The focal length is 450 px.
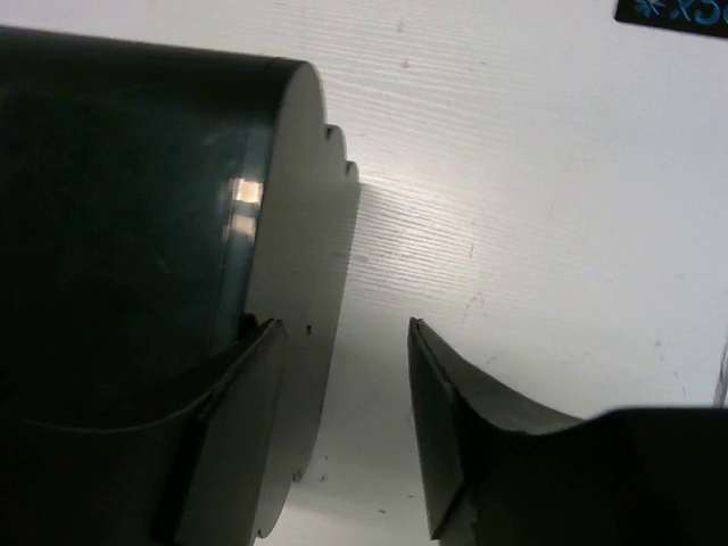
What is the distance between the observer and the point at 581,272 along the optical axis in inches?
11.43

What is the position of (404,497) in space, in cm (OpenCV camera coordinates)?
(2.7, 14.7, 29.8)

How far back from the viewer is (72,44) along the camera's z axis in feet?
0.436

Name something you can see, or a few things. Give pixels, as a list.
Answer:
- dark label [670,11]

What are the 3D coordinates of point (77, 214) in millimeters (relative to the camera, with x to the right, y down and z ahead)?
(-83, -19, 127)

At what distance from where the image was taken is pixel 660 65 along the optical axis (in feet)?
0.947

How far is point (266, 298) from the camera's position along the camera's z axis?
139mm

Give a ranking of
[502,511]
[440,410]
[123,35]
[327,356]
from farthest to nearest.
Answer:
[123,35] → [327,356] → [440,410] → [502,511]

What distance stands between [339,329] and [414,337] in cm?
17.9

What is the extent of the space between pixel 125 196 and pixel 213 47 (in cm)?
24.4

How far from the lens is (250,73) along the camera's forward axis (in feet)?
0.411

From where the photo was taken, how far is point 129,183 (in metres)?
0.126

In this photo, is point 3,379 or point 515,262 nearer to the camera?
point 3,379

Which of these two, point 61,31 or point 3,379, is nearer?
point 3,379

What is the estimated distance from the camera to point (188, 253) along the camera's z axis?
0.401ft

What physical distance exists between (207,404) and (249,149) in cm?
7.1

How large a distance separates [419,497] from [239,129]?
0.875ft

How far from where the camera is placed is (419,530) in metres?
0.297
